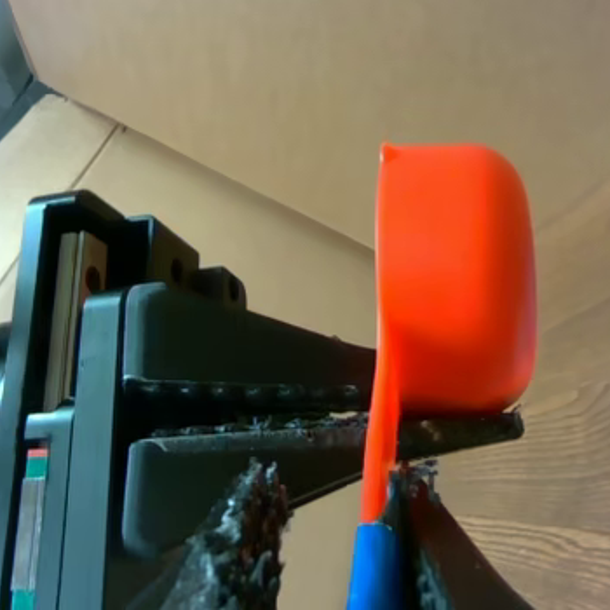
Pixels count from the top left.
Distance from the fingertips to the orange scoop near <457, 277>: 4.3 cm.
